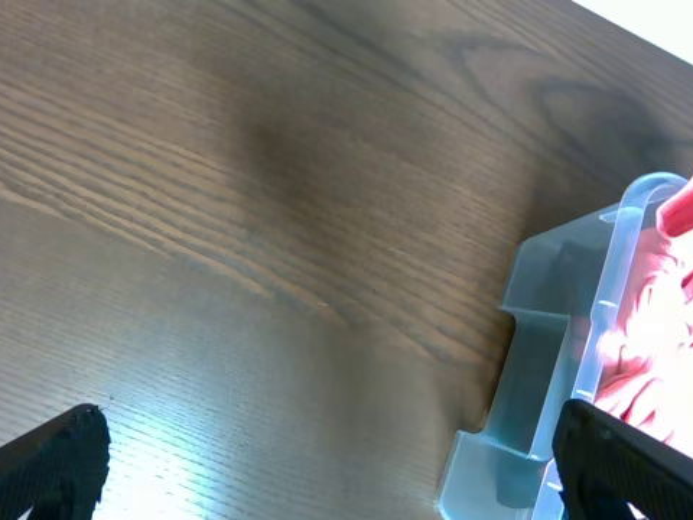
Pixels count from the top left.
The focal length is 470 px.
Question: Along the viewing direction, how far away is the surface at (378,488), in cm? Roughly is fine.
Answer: around 36cm

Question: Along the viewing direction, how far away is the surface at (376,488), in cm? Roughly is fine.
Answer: around 36cm

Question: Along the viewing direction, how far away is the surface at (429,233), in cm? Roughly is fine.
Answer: around 39cm

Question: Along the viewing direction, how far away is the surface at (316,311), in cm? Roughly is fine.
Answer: around 36cm

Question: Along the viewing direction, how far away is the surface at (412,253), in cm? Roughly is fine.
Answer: around 38cm

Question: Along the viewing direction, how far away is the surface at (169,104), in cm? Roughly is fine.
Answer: around 35cm

